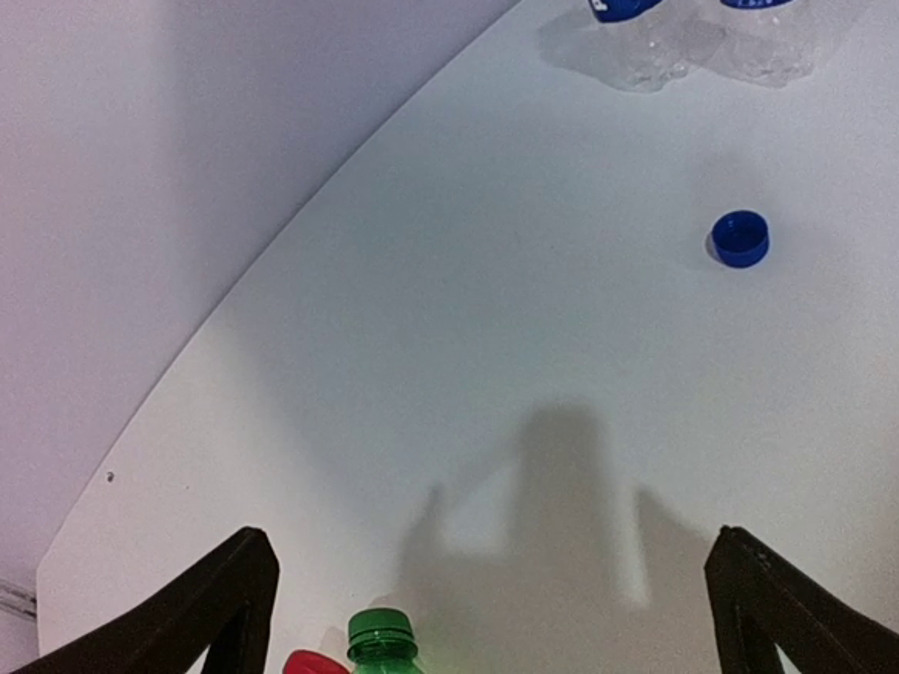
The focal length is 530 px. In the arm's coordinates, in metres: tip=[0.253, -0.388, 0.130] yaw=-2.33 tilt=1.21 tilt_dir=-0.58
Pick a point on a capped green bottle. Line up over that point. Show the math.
Capped green bottle: at (381, 645)
Spot straight below the gripper: (626, 620)
Offset right in the image ≈ -0.105 m
Offset up in the image ≈ -0.009 m
Image right, in the arm's axes = (cos(yaw), sin(yaw)) = (cos(-2.33), sin(-2.33)) = (-0.688, -0.725)
Image up, in the arm's axes = (-sin(yaw), cos(yaw)) = (0.725, -0.688)
Move = offset right · image right + offset up · image up = -0.105 · (-0.688, -0.725) + (-0.009) · (0.725, -0.688) = (0.066, 0.082) m
New position = tip + move = (0.253, -0.388) + (0.066, 0.082) = (0.319, -0.306) m
Distance to move = √(0.066² + 0.082²) = 0.105 m
Lined up before moving (within 0.02 m)? 0.105 ≥ 0.02, so no
